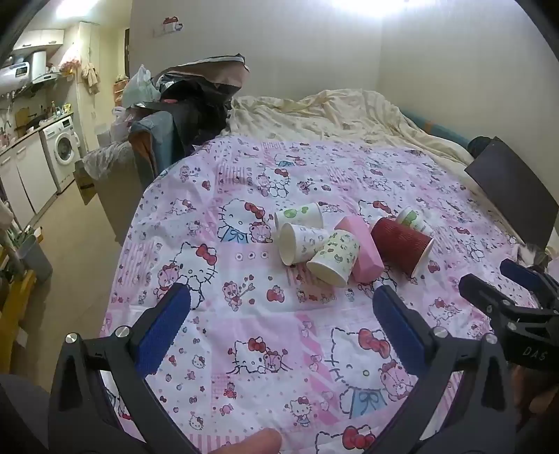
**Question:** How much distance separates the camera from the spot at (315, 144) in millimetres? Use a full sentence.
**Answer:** The camera sees the spot at (315, 144) at a depth of 887 millimeters.

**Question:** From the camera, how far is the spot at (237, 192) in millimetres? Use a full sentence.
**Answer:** Along the camera's viewing axis, the spot at (237, 192) is 523 millimeters out.

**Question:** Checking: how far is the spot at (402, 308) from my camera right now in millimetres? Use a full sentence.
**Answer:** The spot at (402, 308) lies at roughly 78 millimeters from the camera.

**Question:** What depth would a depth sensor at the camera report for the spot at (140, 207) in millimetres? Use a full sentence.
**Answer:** From the viewpoint of this photo, the spot at (140, 207) is 413 millimeters away.

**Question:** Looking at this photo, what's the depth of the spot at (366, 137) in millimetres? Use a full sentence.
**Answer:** The picture puts the spot at (366, 137) at a depth of 1101 millimeters.

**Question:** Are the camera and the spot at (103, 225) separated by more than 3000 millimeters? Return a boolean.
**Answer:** False

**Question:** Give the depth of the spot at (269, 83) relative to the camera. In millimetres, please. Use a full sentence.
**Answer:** The spot at (269, 83) appears at a camera distance of 1375 millimeters.

